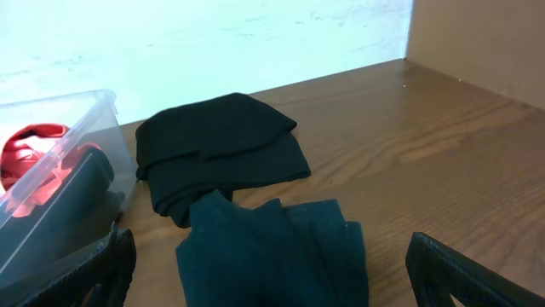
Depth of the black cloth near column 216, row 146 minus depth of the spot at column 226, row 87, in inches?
-7.6
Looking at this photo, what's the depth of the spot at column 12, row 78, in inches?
17.6
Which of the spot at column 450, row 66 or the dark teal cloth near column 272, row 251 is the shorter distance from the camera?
dark teal cloth near column 272, row 251
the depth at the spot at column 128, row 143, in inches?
18.8
